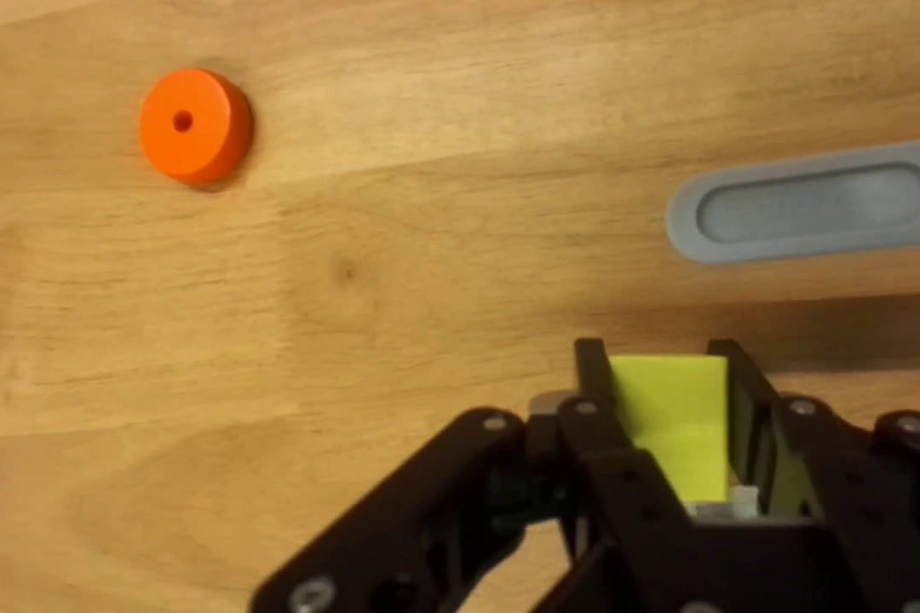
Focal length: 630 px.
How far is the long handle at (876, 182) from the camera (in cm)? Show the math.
Real size: about 1.8 cm
Edge pixels: (872, 147), (884, 246)
Size in the image = sqrt((884 - 872)^2 + (246 - 147)^2) = 100 px
Distance from the camera = focal length * real size / size in the image = 630 * 1.8 / 100 = 11.3 cm
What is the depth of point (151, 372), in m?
0.21
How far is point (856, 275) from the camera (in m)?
0.17
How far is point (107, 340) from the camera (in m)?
0.22
